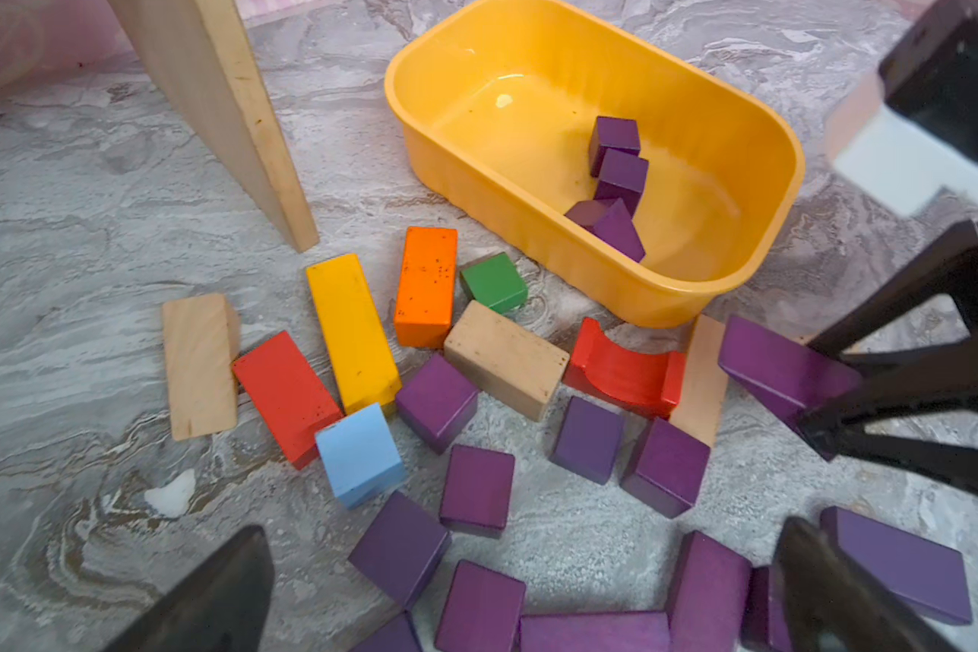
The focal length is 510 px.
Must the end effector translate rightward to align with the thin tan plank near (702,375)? Yes
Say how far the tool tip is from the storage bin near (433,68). 31.0 centimeters
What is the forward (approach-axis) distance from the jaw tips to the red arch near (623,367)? 16.2 centimeters
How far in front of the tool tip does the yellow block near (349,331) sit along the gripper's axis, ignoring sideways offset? 16.4 centimeters
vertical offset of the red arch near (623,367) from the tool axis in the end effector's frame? Down 9.1 centimeters
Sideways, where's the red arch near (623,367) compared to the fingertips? Right 5.4 centimeters
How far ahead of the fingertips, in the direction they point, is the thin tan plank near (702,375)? 16.0 centimeters
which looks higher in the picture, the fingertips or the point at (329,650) The fingertips
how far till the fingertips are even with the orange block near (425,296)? 17.2 centimeters
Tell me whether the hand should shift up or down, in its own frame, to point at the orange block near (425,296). Down
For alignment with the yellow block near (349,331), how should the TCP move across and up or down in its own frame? Left 9.4 centimeters, then down 7.0 centimeters
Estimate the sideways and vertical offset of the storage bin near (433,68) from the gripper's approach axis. Left 6.3 centimeters, then up 3.6 centimeters
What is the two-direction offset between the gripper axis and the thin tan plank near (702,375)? Right 9.7 centimeters, then down 9.5 centimeters
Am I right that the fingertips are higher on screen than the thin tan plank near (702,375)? No
